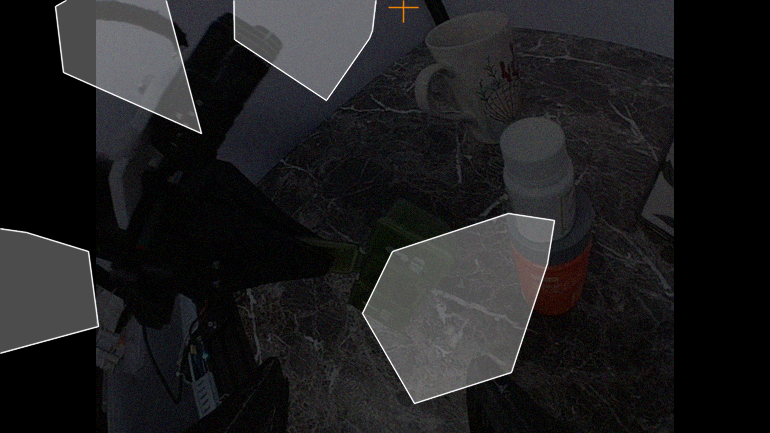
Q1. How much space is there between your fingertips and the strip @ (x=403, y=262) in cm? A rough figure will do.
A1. 6 centimetres.

